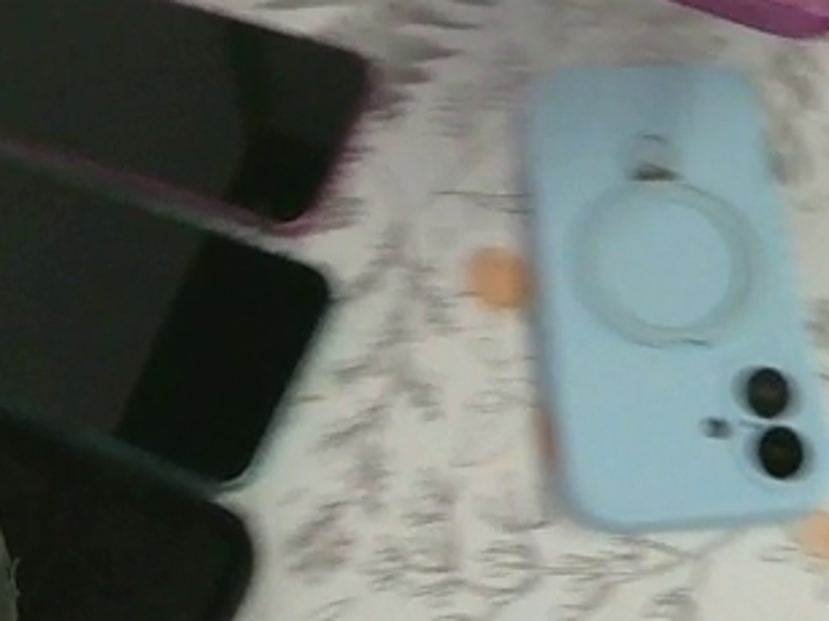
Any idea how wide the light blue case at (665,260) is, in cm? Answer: 7.9
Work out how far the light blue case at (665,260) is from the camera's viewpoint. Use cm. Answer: 35.3
